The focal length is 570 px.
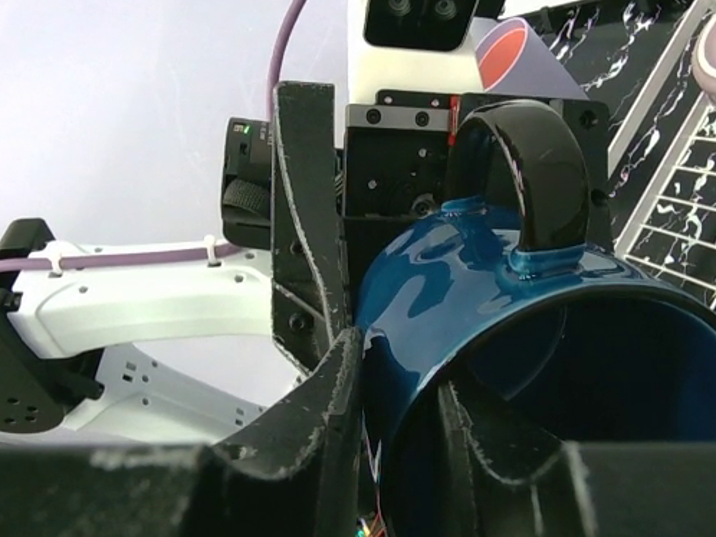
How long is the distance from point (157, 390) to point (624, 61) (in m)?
0.553

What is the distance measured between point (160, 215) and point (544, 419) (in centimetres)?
67.0

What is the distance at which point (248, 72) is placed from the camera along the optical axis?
2.394 feet

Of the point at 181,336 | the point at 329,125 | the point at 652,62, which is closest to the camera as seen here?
the point at 329,125

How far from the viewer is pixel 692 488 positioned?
3.0 cm

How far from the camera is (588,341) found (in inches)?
6.39

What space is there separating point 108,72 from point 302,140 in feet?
1.911

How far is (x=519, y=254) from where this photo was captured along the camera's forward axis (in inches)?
4.42

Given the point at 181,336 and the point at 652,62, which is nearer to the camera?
the point at 181,336

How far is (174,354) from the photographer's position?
2.705ft

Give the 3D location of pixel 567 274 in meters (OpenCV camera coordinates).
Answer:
(0.042, 0.001, 0.111)

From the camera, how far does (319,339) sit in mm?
207

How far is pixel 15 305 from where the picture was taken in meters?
0.345

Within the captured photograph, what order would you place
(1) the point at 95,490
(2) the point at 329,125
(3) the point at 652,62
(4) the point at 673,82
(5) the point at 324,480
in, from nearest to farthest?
(1) the point at 95,490 < (5) the point at 324,480 < (2) the point at 329,125 < (4) the point at 673,82 < (3) the point at 652,62

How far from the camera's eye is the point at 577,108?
0.212 meters

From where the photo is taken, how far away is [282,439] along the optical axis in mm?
80

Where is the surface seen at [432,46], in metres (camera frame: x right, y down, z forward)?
(0.030, -0.091, 0.228)

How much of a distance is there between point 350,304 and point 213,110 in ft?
2.032

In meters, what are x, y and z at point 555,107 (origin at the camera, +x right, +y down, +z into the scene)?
(0.077, -0.063, 0.214)

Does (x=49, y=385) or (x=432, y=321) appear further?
(x=49, y=385)

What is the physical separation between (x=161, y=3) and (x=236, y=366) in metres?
0.496

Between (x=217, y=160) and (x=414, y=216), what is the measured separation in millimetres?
571

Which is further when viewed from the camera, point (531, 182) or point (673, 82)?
point (673, 82)
